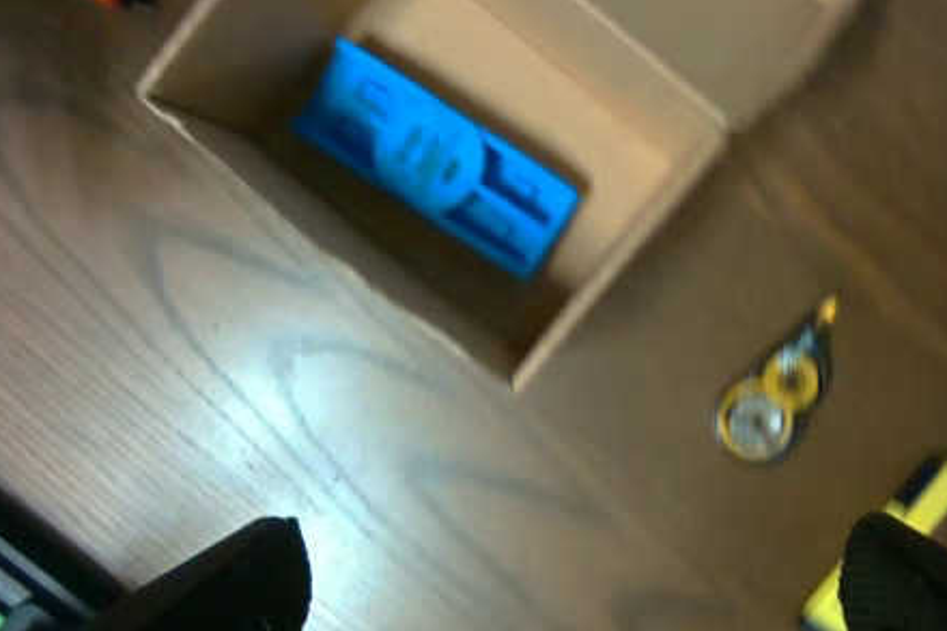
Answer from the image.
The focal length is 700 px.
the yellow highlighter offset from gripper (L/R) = Right by 18.8 cm
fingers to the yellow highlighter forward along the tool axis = 22.4 cm
